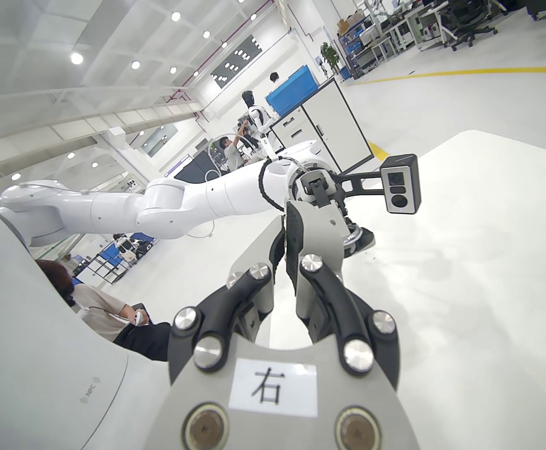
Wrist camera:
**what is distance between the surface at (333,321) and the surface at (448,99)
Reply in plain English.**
roughly 2.91 m

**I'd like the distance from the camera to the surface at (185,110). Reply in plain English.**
6.42 m from the camera.

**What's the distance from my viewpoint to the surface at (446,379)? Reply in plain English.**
0.22 m.

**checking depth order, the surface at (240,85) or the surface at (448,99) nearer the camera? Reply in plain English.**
It looks like the surface at (448,99) is nearer.

